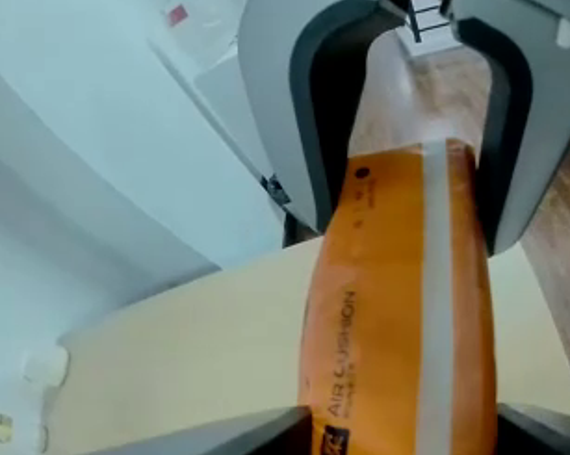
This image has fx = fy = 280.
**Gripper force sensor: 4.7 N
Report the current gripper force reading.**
The gripper force reads 4.7 N.

**Depth comparison between the spot at (x=184, y=337) and the spot at pixel (x=396, y=342): which is farther? Tell me briefly.**
I'd go with the spot at (x=184, y=337).

**Depth to the spot at (x=236, y=426), please. Use centimetres. Tell me briefly.**
The camera is 6.7 centimetres from the spot at (x=236, y=426).

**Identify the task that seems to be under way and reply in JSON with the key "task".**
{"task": "gripping and handling a package"}

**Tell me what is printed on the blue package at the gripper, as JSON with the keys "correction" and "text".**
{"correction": "the package is orange, not blue", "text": "AIR CUSHION"}

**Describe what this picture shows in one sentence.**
A grey and black gripper is around an orange package with a pale stripe and the words "AIR CUSHION", above a cream-coloured surface with white surfaces to the left and a wood-look floor behind.

